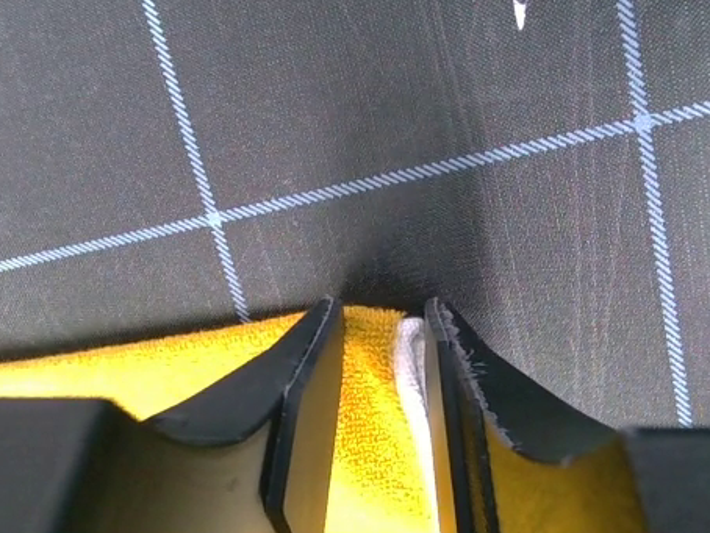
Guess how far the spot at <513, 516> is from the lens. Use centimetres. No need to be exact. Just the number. 5
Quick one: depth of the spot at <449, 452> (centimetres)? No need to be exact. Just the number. 9
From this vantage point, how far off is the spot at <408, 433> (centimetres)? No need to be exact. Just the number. 16
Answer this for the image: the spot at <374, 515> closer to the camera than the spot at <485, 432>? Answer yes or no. No
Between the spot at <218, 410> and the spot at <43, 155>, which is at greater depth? spot at <43, 155>
